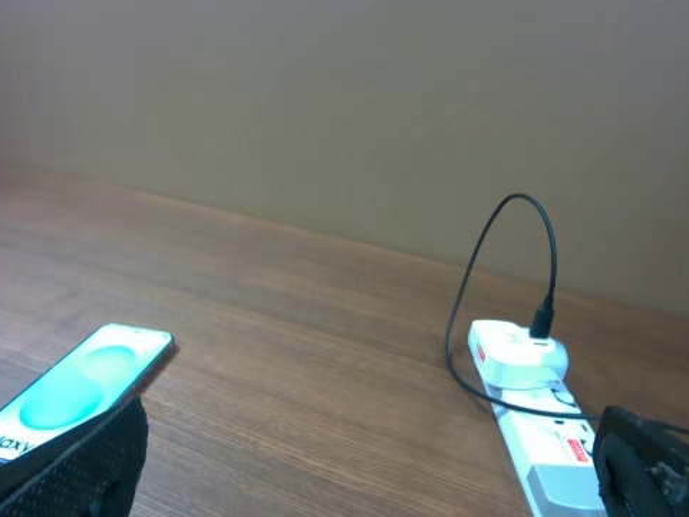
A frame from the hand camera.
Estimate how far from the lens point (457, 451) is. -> 332 millimetres
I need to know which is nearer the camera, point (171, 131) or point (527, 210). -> Point (527, 210)
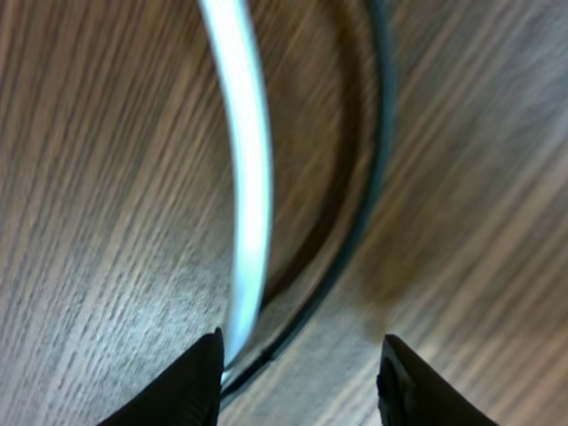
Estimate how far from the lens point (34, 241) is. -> 109 millimetres
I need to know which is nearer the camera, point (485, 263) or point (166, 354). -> Point (485, 263)
